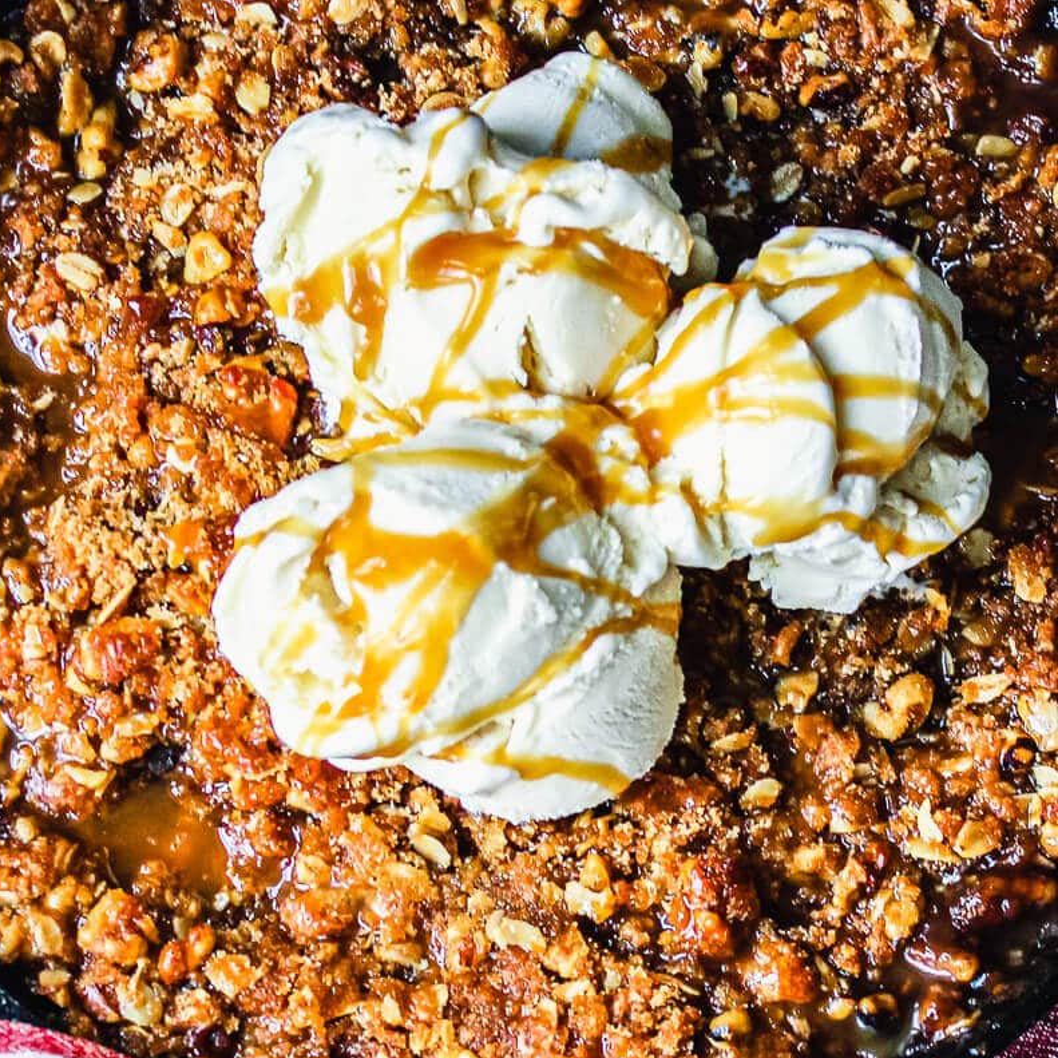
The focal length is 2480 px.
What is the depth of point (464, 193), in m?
0.425
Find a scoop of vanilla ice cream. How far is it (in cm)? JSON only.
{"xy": [464, 615], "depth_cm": 41.7}
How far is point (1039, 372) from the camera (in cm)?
46.6
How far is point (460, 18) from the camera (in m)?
0.464
